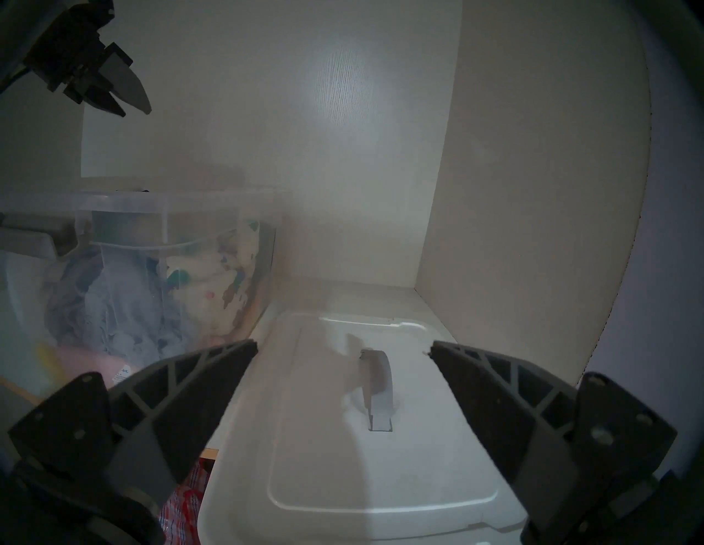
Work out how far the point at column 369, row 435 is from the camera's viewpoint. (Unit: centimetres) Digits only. 26.3
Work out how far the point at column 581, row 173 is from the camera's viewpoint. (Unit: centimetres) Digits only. 25.9
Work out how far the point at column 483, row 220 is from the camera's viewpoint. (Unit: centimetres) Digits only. 46.2
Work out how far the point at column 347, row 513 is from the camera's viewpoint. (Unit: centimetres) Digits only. 18.2
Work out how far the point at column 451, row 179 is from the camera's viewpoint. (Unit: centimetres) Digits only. 59.3
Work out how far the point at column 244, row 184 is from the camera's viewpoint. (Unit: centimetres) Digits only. 64.8
